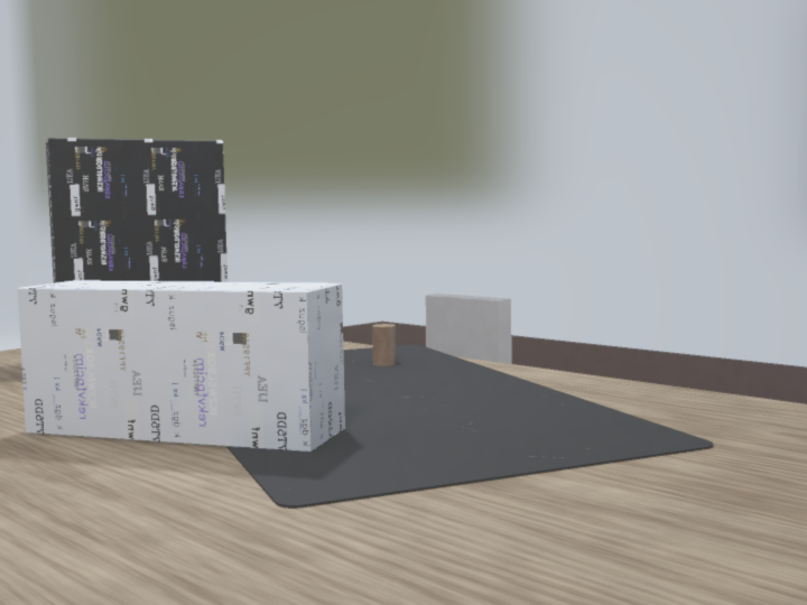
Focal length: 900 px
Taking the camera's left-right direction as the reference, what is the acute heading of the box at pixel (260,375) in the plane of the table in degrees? 17°
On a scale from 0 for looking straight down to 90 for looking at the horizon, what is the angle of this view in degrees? 84°
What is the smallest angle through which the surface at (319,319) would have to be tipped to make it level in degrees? 90°
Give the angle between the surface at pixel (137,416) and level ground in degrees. 90°
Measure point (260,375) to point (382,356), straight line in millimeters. 356 mm
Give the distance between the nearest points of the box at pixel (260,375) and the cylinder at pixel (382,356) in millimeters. 281 mm
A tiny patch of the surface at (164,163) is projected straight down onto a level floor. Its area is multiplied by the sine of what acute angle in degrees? 0°
